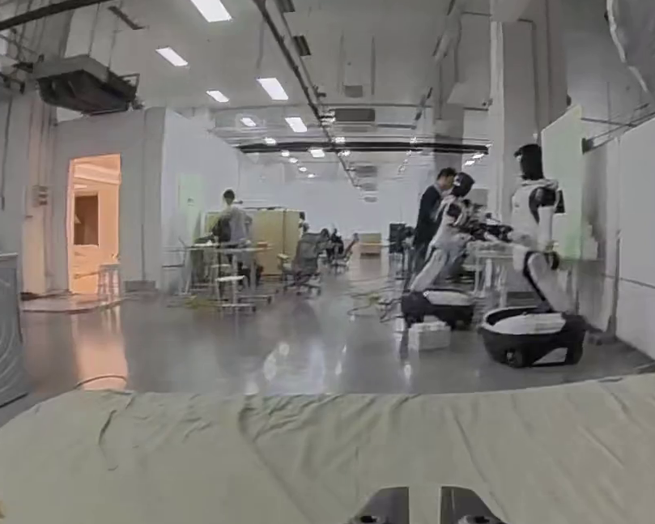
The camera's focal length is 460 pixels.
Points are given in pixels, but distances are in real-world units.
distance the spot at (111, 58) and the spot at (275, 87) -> 2.86 m
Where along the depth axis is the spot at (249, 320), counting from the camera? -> 5.08 m
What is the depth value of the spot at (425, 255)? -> 4.57 m
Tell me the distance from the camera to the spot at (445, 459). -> 0.78 m
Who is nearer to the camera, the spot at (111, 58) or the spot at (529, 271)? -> The spot at (529, 271)
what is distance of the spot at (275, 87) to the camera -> 7.62 m
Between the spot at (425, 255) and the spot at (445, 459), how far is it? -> 3.89 m
